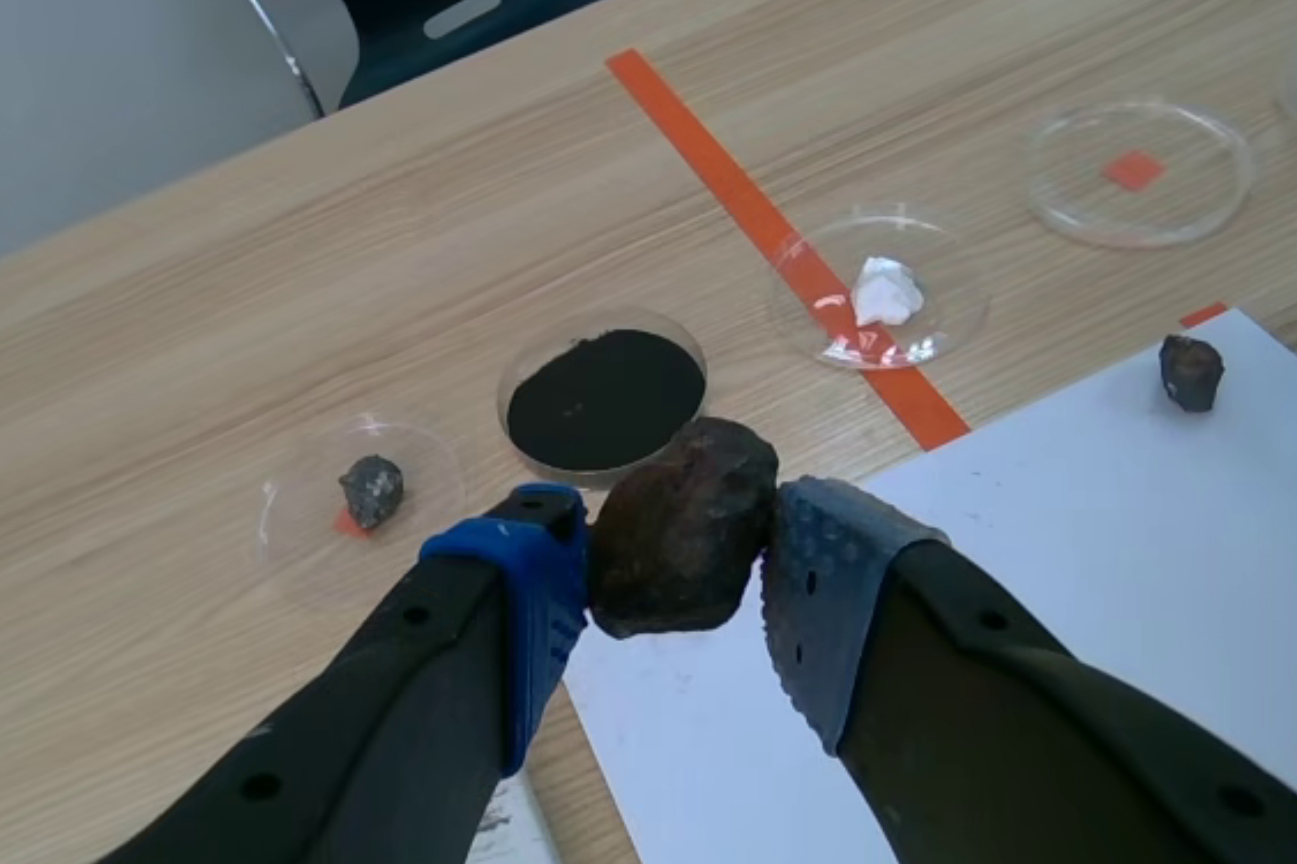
Operator: Planning a pinch grasp: is the small dark stone at pixel (1192,372) narrower than the 1 centimeter finger gap? Write 1 for yes and 0 for no.
Robot: 0
Operator: Give me the width of the grey stone at pixel (372,489), please. Measure in centimetres. A rough figure will do.
Robot: 3
Operator: Tell me which of the mineral at pixel (683,524) and the white sheet at pixel (1097,531) is more distant from the lens.
Robot: white sheet
